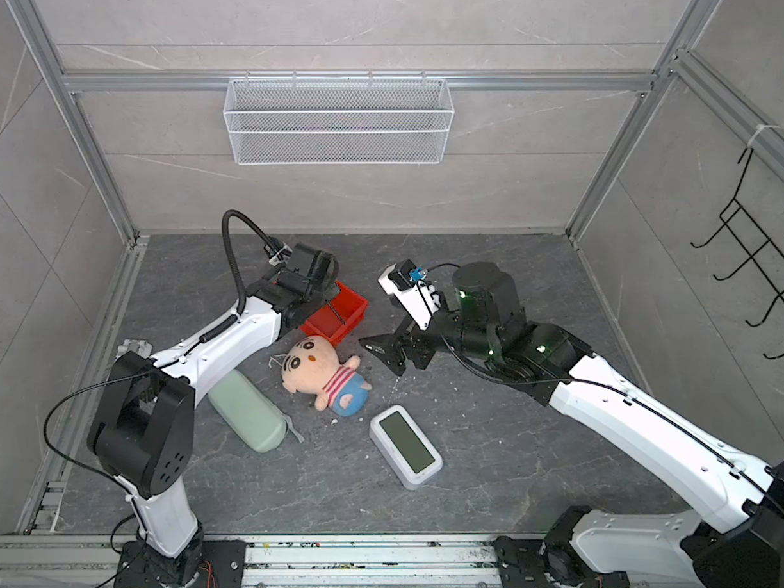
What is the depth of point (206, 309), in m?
1.082
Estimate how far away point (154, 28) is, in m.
0.871
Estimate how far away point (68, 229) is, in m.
1.002
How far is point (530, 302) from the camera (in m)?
1.099
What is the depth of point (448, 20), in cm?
86.6
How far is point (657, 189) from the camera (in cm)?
98.0
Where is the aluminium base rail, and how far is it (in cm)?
(28, 583), 74.0 cm
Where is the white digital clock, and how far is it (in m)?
(415, 460), 0.817 m
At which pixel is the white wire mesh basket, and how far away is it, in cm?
(394, 126), 90.4 cm
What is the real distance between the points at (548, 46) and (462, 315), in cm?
64.0
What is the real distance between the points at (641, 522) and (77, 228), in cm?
111.2
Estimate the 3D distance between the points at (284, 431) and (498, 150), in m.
0.781
